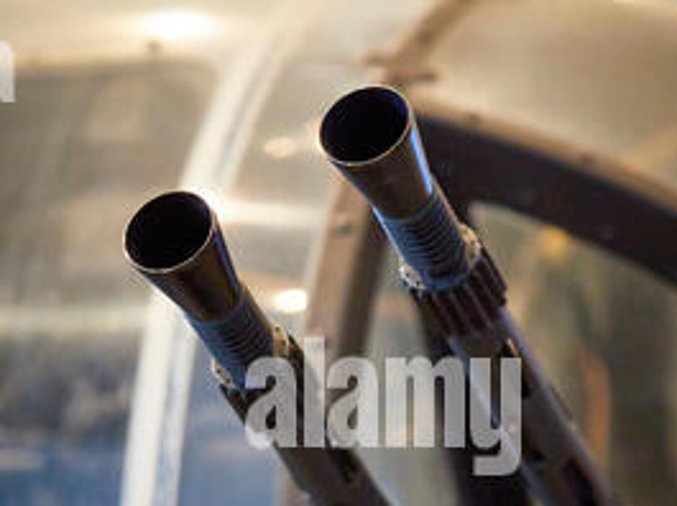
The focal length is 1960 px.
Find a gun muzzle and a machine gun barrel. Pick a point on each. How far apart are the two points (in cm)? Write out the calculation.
Gun muzzle: at (397, 180), depth ≈ 110.1 cm
Machine gun barrel: at (547, 425), depth ≈ 128.8 cm
Offset in the image plane ≈ 17.0 cm
Depth offset = 128.8 - 110.1 = 18.7 cm
Total distance = √(offset in the image plane² + depth offset²) = √(17.0² + 18.7²) = 25.3 cm
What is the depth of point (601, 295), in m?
1.829
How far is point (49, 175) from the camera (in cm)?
152.0
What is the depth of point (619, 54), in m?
1.682
